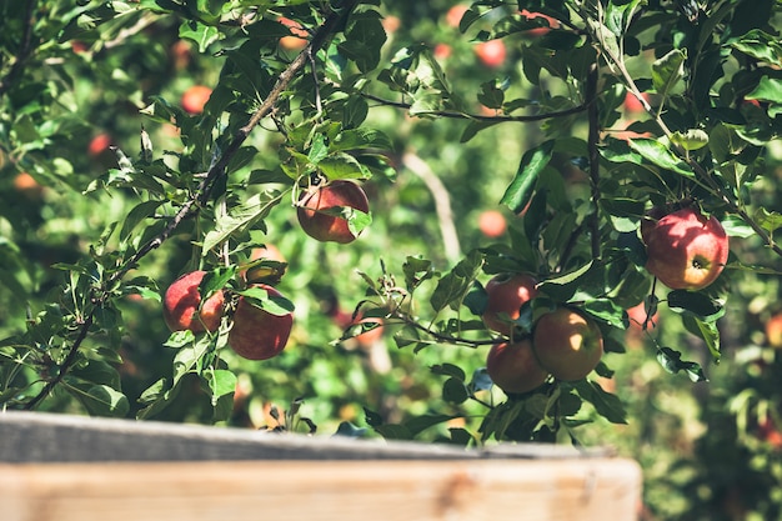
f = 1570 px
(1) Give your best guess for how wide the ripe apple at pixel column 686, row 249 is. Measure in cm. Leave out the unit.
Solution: 7.7
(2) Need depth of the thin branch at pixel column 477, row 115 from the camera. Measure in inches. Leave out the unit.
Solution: 63.9
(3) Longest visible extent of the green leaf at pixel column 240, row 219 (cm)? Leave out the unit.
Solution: 8.5
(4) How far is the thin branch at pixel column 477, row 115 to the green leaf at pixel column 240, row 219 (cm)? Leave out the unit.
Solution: 30.2
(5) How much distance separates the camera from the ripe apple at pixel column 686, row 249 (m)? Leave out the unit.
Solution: 1.465
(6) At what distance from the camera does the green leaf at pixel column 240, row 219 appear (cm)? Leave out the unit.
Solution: 146.2
